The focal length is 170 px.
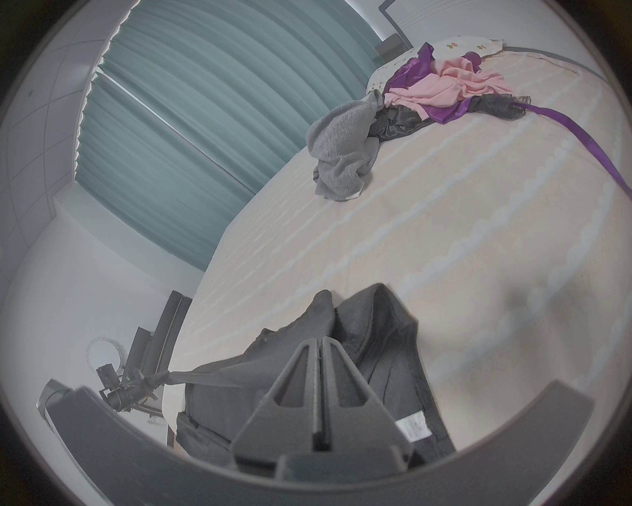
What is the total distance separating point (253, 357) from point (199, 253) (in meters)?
2.418

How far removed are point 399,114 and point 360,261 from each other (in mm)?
335

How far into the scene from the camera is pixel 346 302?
164 millimetres

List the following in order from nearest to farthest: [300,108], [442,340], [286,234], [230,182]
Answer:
[442,340]
[286,234]
[300,108]
[230,182]

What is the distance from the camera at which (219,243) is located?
1.243m

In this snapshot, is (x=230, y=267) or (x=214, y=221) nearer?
(x=230, y=267)

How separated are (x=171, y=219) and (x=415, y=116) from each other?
7.917 feet

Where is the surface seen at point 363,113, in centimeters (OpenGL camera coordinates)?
(9.7, 27.9, -27.6)

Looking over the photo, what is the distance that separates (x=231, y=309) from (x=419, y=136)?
558 millimetres

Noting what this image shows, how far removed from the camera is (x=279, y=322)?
24.1cm

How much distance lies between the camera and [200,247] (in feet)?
6.620

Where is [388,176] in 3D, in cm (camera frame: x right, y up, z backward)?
(12.0, 12.6, -25.2)

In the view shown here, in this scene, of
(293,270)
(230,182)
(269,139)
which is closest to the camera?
(293,270)

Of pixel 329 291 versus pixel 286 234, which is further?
pixel 286 234

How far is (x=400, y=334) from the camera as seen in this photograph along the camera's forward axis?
0.118 m

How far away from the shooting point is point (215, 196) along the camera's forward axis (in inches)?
61.10

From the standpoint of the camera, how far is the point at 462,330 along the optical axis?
3.74 inches

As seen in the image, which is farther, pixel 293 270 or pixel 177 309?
pixel 177 309

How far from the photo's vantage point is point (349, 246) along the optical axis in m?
0.228

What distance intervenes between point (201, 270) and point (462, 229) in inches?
115.83

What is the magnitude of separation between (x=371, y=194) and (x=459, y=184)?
0.129 m

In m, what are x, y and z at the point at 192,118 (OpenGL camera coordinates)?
(-1.044, 1.141, -1.001)

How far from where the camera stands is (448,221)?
0.476 feet
